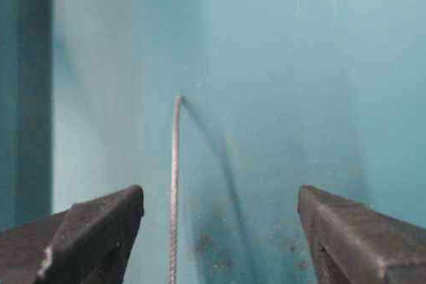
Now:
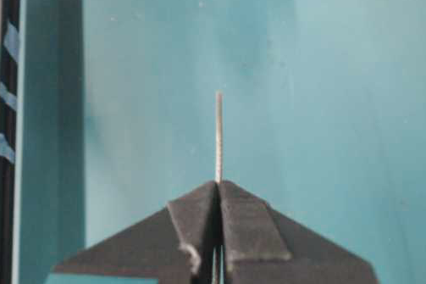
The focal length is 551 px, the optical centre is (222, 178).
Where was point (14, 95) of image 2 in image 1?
out of view
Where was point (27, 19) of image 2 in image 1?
out of view
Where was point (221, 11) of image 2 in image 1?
out of view
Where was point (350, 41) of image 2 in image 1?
out of view
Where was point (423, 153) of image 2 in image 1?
out of view
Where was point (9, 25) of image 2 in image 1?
out of view
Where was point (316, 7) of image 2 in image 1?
out of view
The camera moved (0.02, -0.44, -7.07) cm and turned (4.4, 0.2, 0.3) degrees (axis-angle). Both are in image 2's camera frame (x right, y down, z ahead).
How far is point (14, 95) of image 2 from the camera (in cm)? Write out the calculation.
Match in image 1: out of view, so can't triangulate
Estimated depth ≈ 27.3 cm
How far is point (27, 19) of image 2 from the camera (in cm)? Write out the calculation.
Match in image 1: out of view, so can't triangulate
Estimated depth ≈ 30.6 cm
